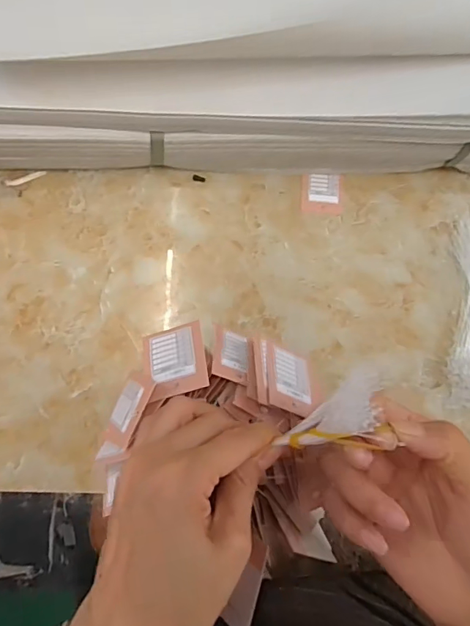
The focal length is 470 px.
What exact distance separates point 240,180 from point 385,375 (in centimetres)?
21.5

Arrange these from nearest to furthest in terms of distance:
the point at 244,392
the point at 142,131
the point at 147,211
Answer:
the point at 244,392
the point at 142,131
the point at 147,211

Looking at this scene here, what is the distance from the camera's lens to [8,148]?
0.354m

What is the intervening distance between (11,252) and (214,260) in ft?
0.548

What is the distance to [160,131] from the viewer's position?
0.360 meters

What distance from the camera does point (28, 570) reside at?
0.371m

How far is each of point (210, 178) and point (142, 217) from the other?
69mm

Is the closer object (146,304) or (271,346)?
(271,346)

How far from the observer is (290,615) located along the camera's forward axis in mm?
376

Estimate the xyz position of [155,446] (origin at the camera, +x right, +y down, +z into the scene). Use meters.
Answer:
(-0.038, 0.064, 0.224)

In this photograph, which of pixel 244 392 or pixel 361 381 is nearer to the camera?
pixel 244 392

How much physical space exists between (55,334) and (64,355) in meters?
0.019

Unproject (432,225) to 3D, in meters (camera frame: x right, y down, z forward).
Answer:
(0.185, -0.082, 0.436)

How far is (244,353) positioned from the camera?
0.976ft

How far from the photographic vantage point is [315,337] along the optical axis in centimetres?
41.2

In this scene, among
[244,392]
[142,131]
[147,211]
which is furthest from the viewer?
[147,211]

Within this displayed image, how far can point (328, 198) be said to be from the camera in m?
0.427

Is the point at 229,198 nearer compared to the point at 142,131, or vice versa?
the point at 142,131

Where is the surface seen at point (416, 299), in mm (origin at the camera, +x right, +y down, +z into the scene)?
(166, -13, 425)

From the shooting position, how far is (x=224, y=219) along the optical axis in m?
0.410

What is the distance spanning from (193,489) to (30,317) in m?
0.242

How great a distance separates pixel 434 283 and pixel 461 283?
23 mm

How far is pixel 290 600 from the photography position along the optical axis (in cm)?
38.6
